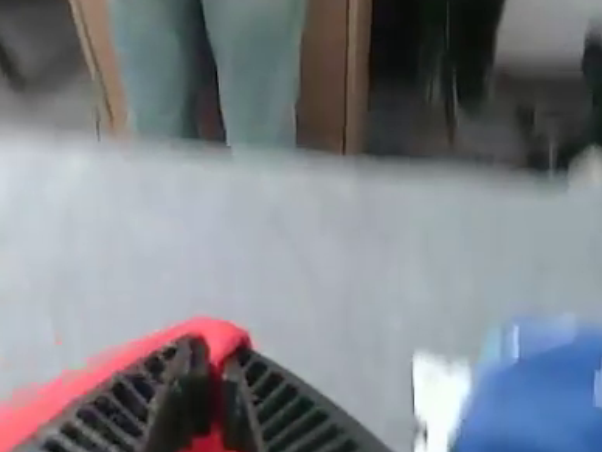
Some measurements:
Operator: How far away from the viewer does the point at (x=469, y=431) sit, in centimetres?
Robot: 37.5 centimetres
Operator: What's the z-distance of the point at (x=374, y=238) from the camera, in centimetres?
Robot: 53.9 centimetres
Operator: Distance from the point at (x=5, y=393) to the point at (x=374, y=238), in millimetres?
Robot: 286 millimetres
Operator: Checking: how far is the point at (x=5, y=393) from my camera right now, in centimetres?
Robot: 46.8 centimetres
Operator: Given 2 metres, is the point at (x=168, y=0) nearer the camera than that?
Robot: yes
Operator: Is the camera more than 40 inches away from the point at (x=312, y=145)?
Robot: yes
